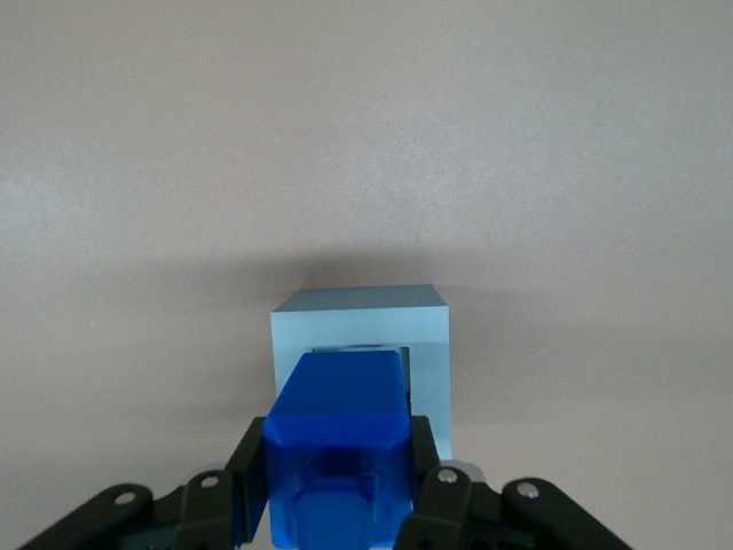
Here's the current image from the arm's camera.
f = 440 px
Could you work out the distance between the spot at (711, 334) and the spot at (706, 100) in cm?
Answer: 15.5 cm
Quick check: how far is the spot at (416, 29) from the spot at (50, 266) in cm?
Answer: 29.4 cm
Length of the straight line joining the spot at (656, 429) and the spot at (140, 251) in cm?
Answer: 38.0 cm
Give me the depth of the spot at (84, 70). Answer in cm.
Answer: 28.8 cm
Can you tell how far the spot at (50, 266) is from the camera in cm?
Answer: 30.4 cm
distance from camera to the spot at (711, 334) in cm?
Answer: 29.8 cm
